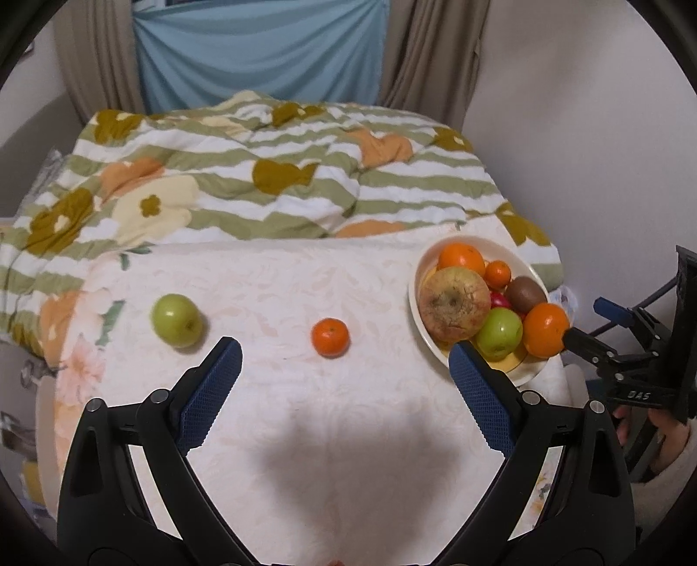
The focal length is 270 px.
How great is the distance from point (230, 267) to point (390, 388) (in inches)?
8.83

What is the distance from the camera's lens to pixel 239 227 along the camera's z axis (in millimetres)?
569

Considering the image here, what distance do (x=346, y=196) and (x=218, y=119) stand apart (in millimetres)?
636

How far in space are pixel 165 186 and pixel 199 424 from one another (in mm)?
733

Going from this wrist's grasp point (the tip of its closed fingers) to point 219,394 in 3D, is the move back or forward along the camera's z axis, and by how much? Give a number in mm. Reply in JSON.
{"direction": "back", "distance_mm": 47}

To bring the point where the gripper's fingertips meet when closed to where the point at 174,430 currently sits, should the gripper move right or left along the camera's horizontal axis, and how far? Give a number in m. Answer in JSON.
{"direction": "left", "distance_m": 0.049}

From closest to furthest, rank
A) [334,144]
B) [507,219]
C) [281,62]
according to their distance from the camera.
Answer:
[507,219] < [334,144] < [281,62]

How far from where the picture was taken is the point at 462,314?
219mm

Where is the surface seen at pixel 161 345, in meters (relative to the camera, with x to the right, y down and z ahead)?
(-0.199, 0.085, 0.231)

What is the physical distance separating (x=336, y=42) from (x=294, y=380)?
1.444 metres

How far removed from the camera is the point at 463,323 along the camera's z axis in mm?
217

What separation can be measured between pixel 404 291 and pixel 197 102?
1.510 meters

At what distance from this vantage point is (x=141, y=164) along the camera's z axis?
61.4 centimetres

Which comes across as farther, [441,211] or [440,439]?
[441,211]

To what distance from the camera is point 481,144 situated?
3.411 ft

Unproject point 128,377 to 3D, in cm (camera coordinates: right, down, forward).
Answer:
(-23.8, 12.1, 20.1)

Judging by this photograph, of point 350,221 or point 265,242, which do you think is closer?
point 265,242

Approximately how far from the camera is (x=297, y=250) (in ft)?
1.069

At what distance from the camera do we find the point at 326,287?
29.8 cm

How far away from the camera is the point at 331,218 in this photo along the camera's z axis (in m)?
0.571

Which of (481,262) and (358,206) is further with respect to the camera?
(358,206)

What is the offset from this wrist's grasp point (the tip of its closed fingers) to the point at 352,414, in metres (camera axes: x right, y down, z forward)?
(0.006, 0.099, 0.088)

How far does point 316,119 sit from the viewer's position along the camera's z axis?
0.903 metres

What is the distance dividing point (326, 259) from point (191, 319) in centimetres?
16.9

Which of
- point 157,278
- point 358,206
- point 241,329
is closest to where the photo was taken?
point 241,329

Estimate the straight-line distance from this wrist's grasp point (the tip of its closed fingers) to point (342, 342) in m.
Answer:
0.114

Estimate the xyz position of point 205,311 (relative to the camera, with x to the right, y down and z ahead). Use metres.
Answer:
(-0.154, 0.049, 0.263)
